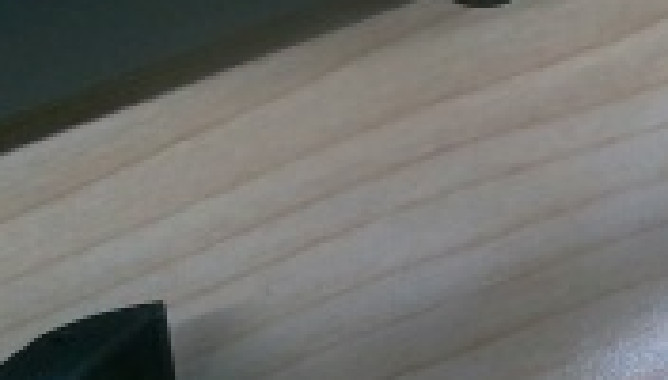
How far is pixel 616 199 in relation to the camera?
0.144m

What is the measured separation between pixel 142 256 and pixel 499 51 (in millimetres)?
78

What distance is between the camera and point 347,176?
156 mm

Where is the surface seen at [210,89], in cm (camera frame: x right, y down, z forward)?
(-2.3, -1.9, 17.0)

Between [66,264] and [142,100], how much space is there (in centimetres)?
3.6

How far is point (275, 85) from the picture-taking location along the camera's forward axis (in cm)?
16.9

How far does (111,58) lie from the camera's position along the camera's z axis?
0.151 m

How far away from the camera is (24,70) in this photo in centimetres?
14.6

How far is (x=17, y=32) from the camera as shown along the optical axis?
0.457 feet

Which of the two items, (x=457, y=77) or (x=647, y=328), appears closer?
(x=647, y=328)

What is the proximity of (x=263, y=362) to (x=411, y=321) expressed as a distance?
25 millimetres

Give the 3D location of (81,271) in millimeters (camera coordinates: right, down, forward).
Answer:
(-42, 14, 151)

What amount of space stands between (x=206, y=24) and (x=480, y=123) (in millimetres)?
51

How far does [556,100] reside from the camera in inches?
6.21

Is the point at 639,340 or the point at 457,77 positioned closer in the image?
the point at 639,340

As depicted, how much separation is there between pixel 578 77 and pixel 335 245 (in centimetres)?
5.8

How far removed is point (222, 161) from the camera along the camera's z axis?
16.2 centimetres

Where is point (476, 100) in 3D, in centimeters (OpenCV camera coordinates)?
(2.8, -1.7, 16.1)

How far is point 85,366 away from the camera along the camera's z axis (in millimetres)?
83

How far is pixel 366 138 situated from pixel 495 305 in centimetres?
4.2
